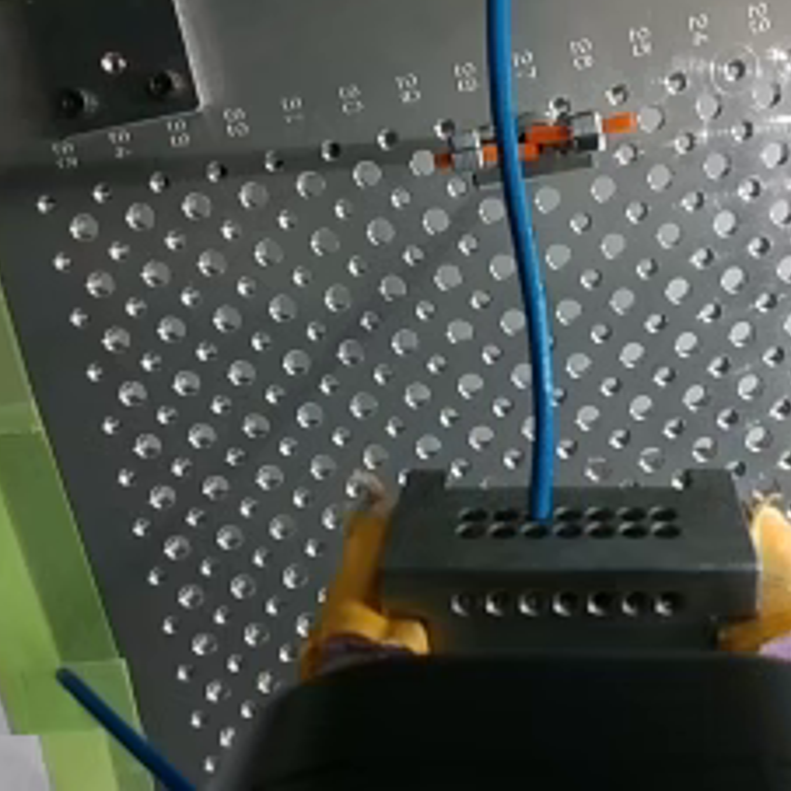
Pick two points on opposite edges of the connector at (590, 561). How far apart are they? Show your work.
True size ~ 4.1 cm
Endpoints: (383, 561), (754, 561)
Size in the image = 754 - 383 = 371 px
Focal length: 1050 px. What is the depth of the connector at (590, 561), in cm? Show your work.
Depth = focal length * true size / size in the image = 1050 * 4.1 / 371 = 11.6 cm
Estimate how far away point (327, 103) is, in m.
0.36
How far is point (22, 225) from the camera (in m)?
0.37
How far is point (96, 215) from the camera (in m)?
0.37
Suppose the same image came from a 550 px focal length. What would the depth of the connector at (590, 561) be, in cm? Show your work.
Depth = focal length * true size / size in the image = 550 * 4.1 / 371 = 6.1 cm
